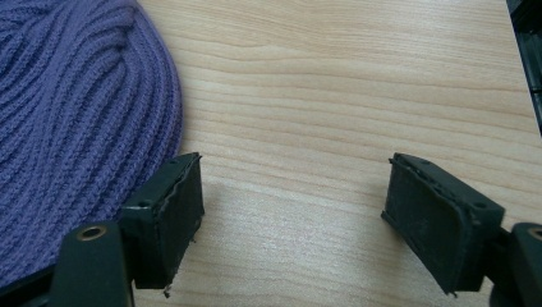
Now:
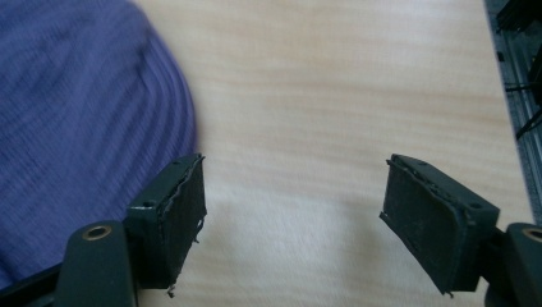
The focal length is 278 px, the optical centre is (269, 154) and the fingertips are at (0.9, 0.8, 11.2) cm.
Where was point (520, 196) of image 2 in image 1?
out of view
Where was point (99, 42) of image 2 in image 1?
[79, 20]
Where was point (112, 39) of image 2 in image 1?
[94, 17]
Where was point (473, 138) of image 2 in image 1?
[491, 133]
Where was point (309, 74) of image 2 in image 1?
[310, 61]
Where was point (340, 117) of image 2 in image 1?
[342, 107]
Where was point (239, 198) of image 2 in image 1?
[228, 194]
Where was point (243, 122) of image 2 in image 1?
[236, 111]
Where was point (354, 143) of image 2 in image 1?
[357, 136]
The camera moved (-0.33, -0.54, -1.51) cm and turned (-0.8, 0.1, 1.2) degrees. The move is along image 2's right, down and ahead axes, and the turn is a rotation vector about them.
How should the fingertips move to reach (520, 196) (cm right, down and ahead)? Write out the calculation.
Match in image 1: out of view, so can't triangulate
Estimated depth ≈ 12.5 cm
Right of the camera = (x − centre x) × depth / focal length = (520 − 269) × 12.5 / 278 = 11.3 cm
Down from the camera = (y − centre y) × depth / focal length = (196 − 154) × 12.5 / 278 = 1.9 cm
Offset = (right, down, depth) − fingertips = (11.3, 1.9, 12.5) − (0.9, 0.8, 11.2) = (10.4, 1.1, 1.3) cm
Would closing now pinch that exact spot? no
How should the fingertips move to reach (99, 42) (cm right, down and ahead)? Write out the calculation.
Match in image 1: (79, 20)
Lens distortion: small
Without the rotation = (79, 20) rotated by (0.8, -0.1, -1.2) degrees = (74, 19)
Disparity in x = 74 − 99 = -25 px
Pixels from centre = 74 − 269 = -195 px
Depth = (focal length × move right − pixels from centre × move ahead) / disparity = (278 × (-0.33) − (-195) × (-1.51)) / (-25) = (-91.74 − 294.45) / (-25) = -386.19 / (-25) = 15.4 cm
Right of the camera ≈ -9.6 cm
Down from the camera ≈ -6.2 cm
Offset = (right, down, depth) − fingertips = (-9.6, -6.2, 15.4) − (0.9, 0.8, 11.2) = (-10.5, -7.0, 4.2) cm
Would closing now pinch that exact spot? no
